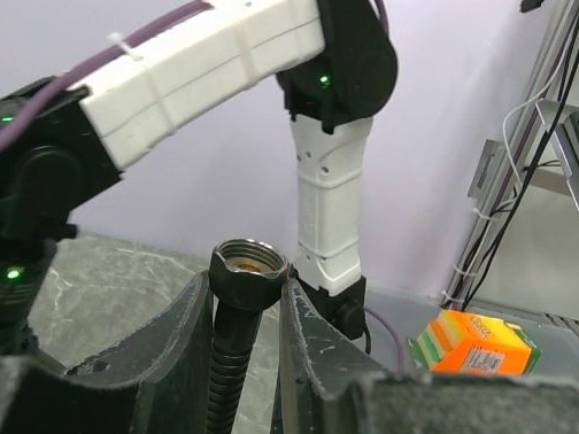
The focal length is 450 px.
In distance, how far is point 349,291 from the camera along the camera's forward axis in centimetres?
49.8

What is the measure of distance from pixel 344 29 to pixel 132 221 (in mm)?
630

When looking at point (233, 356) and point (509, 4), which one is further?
point (509, 4)

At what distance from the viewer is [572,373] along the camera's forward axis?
2.378ft

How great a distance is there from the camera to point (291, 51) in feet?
1.079

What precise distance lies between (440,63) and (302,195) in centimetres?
43.4

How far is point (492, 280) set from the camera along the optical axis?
92.8cm

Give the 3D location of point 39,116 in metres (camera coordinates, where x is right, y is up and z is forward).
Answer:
(-0.134, 0.054, 0.235)

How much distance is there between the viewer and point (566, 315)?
3.092ft

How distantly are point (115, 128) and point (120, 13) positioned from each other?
1.876 feet

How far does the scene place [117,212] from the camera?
83.6 cm

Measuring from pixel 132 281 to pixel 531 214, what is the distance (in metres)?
0.743

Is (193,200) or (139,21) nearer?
(139,21)

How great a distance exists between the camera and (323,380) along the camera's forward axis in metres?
0.068

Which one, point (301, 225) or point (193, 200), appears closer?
point (301, 225)

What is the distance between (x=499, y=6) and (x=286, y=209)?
0.465 meters

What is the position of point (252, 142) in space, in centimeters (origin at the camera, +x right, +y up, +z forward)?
(-6.6, 12.8, 78.8)

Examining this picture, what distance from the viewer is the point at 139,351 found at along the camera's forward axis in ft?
0.269

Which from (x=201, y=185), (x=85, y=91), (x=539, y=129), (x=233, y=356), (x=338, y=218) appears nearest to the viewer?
(x=233, y=356)

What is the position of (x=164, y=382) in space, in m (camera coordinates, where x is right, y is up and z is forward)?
(-0.020, -0.027, 0.071)

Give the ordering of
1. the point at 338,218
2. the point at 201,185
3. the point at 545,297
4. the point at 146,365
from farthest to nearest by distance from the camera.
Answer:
the point at 545,297 → the point at 201,185 → the point at 338,218 → the point at 146,365

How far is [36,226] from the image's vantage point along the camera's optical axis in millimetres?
244

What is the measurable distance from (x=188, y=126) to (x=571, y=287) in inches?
32.12
